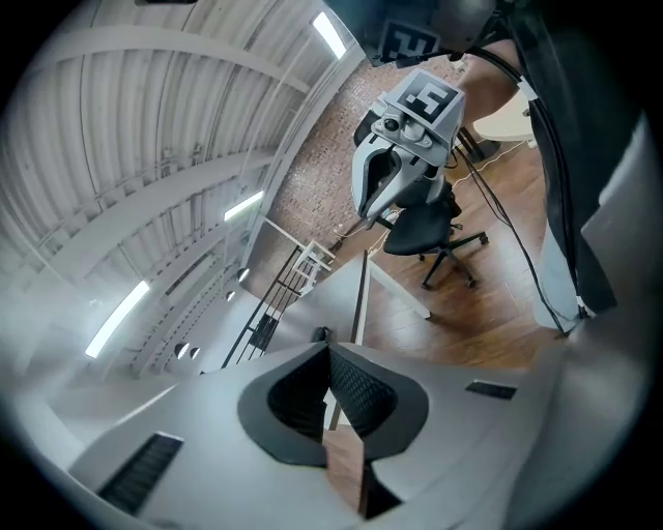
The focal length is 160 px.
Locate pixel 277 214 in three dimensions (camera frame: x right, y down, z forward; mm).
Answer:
(-1537, -1439, 4569)

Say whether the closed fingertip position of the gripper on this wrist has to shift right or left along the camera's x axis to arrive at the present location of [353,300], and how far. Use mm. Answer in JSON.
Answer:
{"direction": "right", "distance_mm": 104}

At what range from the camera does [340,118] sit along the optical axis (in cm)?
255.9

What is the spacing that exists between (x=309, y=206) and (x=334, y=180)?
100.6 cm

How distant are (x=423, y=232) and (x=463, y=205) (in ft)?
3.347

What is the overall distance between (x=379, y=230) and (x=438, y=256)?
191.4 cm

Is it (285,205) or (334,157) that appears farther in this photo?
(285,205)

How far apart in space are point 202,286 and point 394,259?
5257 millimetres

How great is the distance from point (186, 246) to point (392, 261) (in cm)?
395.0

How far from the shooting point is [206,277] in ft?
13.869

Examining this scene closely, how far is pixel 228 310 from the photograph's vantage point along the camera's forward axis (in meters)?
5.305

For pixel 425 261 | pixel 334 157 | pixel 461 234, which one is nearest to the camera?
pixel 461 234

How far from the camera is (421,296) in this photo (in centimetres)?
120.3

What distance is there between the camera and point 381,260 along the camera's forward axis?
2.129 meters

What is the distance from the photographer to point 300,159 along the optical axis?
336.3cm

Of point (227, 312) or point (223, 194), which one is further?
point (227, 312)

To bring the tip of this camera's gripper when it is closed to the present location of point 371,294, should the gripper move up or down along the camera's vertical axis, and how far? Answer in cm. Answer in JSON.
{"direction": "down", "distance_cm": 35.8}

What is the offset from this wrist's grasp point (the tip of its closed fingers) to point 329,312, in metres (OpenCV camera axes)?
(0.007, 0.200, 0.639)

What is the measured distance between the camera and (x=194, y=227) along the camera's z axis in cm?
257.1

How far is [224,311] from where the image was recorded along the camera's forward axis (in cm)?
519.8

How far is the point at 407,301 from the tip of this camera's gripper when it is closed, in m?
1.036

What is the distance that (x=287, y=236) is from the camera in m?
4.859

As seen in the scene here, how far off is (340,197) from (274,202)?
1.986 m

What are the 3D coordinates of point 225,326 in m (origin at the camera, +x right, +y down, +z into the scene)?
(-3.841, 2.480, 5.019)

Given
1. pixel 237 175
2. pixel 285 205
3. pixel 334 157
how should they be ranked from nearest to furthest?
pixel 237 175 → pixel 334 157 → pixel 285 205

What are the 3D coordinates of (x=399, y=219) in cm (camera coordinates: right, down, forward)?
(60.1, -34.5, 120.1)

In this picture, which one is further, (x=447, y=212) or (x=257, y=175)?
(x=257, y=175)
